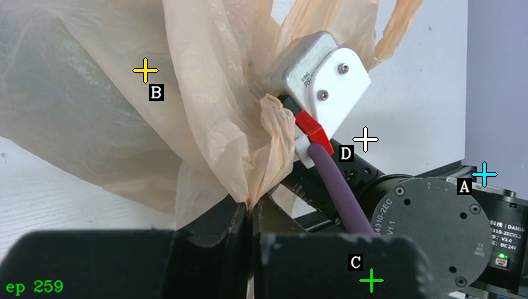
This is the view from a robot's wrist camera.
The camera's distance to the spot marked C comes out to 1 inch.
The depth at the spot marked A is 29 inches.
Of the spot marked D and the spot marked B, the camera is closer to the spot marked B.
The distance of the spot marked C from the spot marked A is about 36 inches.
